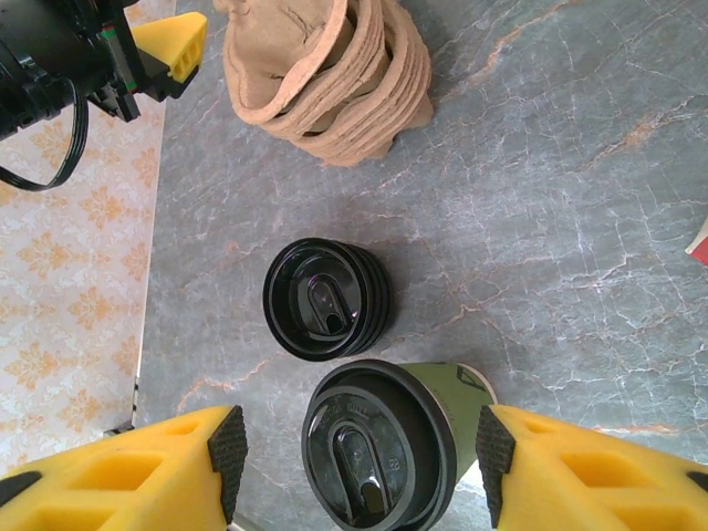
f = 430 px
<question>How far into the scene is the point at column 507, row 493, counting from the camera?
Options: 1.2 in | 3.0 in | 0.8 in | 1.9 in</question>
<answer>3.0 in</answer>
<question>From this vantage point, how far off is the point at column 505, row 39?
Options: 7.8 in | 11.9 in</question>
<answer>11.9 in</answer>
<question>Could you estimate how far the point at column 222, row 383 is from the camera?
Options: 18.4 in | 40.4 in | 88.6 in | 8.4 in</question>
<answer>18.4 in</answer>
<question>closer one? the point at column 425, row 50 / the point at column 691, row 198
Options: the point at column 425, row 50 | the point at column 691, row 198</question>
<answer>the point at column 691, row 198</answer>
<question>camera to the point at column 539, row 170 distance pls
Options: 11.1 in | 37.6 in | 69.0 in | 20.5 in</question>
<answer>11.1 in</answer>
